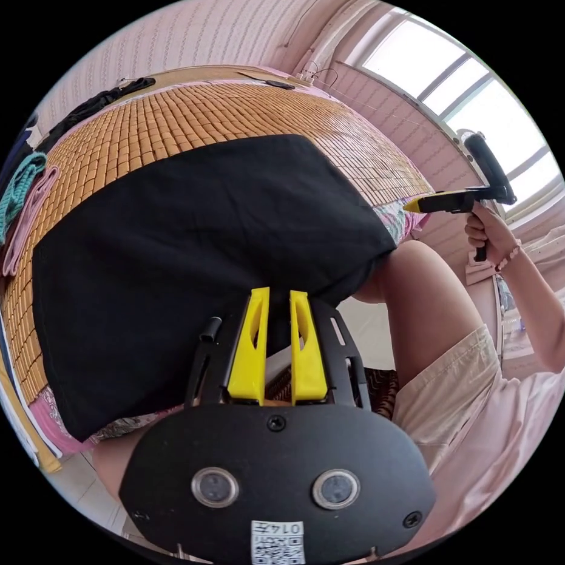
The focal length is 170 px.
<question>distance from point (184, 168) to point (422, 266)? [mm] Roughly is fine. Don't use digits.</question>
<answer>Four hundred twenty-six millimetres.</answer>
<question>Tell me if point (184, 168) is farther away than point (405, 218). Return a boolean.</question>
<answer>False</answer>
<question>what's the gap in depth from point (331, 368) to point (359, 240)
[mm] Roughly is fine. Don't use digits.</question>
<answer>One hundred eighty-four millimetres.</answer>
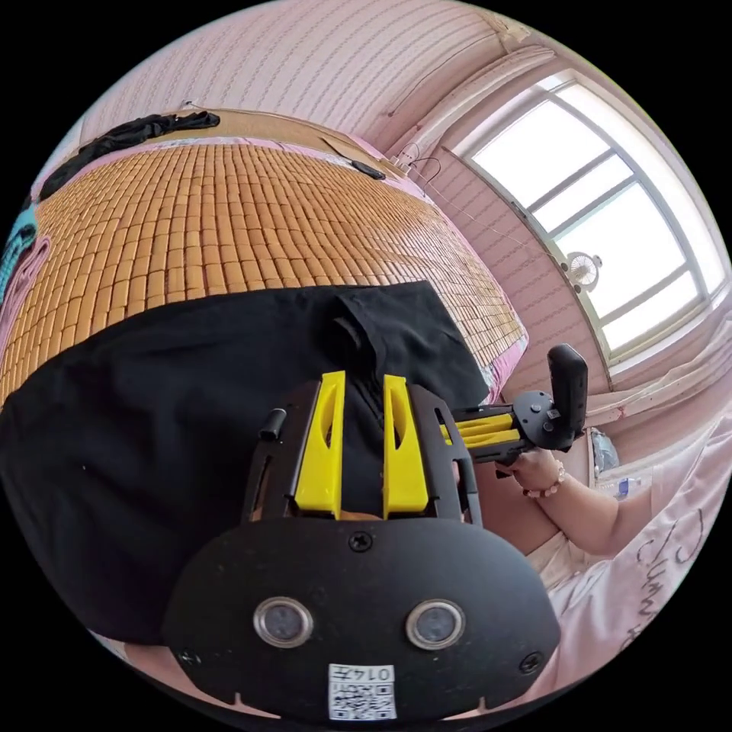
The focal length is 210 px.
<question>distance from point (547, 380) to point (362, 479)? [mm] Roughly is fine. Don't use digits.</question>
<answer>One thousand six hundred forty-seven millimetres.</answer>
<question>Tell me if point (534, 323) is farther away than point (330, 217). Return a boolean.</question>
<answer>True</answer>
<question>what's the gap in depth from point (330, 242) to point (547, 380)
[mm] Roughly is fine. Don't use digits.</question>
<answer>Eight hundred eighty-nine millimetres.</answer>
